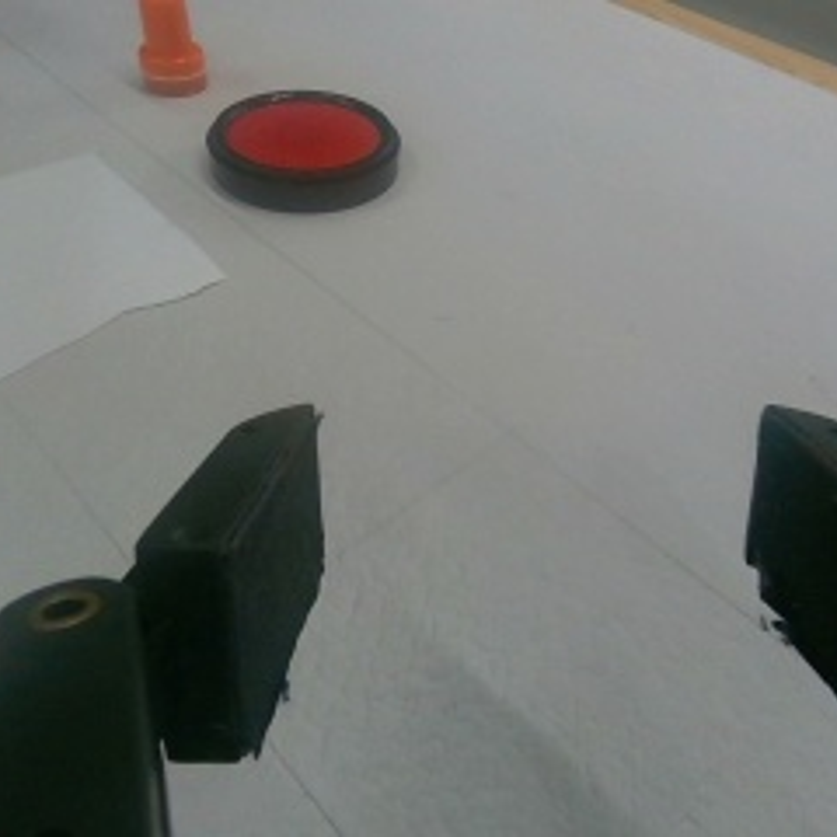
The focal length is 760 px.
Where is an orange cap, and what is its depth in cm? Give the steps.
Position in the image: (169, 57)
Endpoints: (141, 48), (200, 48)
Size in pixels = 200 - 141 = 59 px
True size ~ 2.3 cm
Distance from the camera = focal length * true size / size in pixels = 760 * 2.3 / 59 = 29.6 cm
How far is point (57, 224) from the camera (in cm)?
24.4
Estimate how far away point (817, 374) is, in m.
0.226
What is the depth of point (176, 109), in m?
0.305
